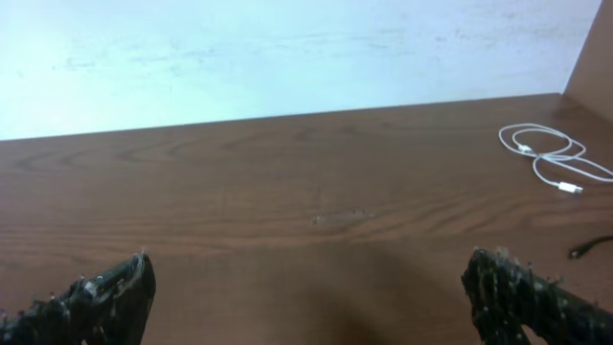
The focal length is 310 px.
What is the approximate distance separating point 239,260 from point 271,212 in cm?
8.4

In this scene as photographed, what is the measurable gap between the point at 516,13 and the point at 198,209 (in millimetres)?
646

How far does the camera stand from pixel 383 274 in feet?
1.115

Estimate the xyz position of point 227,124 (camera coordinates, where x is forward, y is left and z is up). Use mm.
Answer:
(645, 158, 97)

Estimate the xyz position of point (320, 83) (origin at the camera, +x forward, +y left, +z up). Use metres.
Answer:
(0.619, -0.034, 0.173)

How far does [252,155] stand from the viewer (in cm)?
54.6

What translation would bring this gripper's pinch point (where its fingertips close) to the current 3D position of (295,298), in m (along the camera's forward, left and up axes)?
(0.230, 0.008, -0.099)

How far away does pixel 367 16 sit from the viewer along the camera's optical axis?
0.551 meters

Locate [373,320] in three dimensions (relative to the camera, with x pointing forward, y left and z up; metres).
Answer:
(0.300, -0.068, -0.145)

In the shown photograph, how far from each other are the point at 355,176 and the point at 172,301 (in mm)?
295

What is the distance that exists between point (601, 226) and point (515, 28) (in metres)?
0.392

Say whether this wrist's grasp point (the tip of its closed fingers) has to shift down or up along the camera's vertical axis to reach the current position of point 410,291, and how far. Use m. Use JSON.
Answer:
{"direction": "down", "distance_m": 0.091}

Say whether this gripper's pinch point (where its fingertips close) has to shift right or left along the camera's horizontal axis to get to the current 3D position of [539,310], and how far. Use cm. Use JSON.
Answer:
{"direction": "right", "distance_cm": 5.1}

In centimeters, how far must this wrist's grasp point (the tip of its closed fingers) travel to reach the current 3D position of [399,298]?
26.1

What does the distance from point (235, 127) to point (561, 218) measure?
54.3cm

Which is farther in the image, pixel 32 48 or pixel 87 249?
pixel 32 48

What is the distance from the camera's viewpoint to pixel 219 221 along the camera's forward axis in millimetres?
424

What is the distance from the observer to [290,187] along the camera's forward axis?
471 mm

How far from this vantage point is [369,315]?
0.305m

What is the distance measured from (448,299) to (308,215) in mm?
191

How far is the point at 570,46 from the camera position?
0.597m

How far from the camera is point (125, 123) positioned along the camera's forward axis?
0.651 m

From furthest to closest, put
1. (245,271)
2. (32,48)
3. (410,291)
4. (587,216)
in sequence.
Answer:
(32,48), (587,216), (245,271), (410,291)

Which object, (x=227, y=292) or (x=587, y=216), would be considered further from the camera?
(x=587, y=216)

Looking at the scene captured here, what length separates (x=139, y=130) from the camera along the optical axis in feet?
2.144

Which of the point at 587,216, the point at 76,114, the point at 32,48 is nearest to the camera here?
the point at 587,216

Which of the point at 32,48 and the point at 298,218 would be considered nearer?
the point at 298,218
